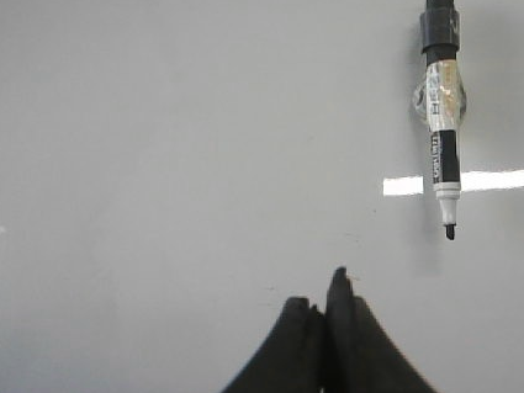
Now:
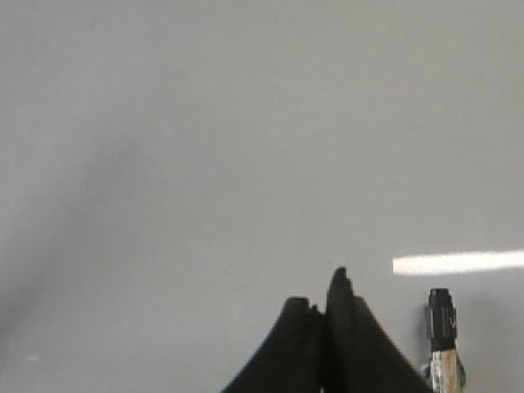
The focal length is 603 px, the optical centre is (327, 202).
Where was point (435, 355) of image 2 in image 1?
[432, 68]
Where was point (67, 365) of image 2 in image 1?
out of view
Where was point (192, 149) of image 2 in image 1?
out of view
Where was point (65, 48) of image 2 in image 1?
out of view
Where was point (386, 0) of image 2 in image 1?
out of view
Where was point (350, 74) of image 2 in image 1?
out of view
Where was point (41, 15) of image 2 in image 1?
out of view
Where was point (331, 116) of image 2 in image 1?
out of view
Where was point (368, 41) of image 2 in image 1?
out of view
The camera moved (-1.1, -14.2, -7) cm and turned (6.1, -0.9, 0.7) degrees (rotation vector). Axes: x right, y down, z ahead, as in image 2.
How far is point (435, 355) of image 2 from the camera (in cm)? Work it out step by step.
Match in image 1: (432, 68)
Lens distortion: small
Without the rotation = (432, 68) rotated by (-6.1, 0.9, -0.7) degrees = (439, 132)
Parallax in y = 132 - 355 = -223 px
Pixels from centre = 132 - 202 = -70 px
Depth = (focal length * move down - pixels from centre * move ahead) / parallax = (603 * (-14.2) - (-70) * (-7)) / (-223) = (-8562.6 - 490) / (-223) = -9052.6 / (-223) = 40.6 cm
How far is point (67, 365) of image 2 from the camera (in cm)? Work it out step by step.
Match in image 1: out of view, so can't triangulate
Depth by eye: about 44.2 cm
